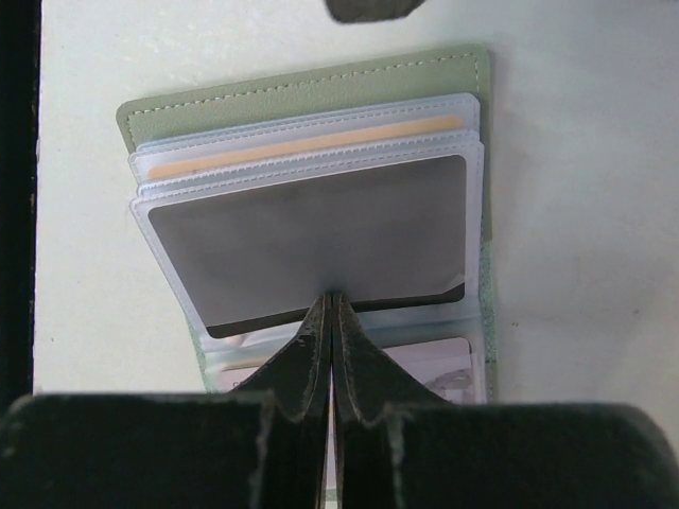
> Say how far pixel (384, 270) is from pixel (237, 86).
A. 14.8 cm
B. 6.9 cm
B
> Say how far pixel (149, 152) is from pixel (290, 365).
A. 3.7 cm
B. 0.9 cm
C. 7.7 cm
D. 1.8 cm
C
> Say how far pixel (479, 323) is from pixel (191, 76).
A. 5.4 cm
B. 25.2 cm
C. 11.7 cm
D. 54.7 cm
C
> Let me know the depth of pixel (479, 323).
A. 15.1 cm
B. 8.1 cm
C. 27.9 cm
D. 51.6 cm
A
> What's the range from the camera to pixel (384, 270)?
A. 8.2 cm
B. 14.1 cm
B
